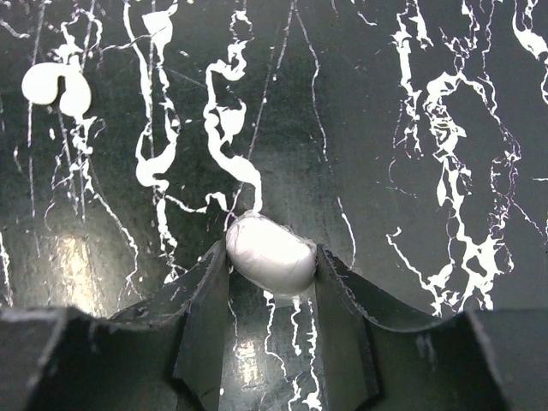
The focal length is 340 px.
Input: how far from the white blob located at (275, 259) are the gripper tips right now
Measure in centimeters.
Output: 2.4
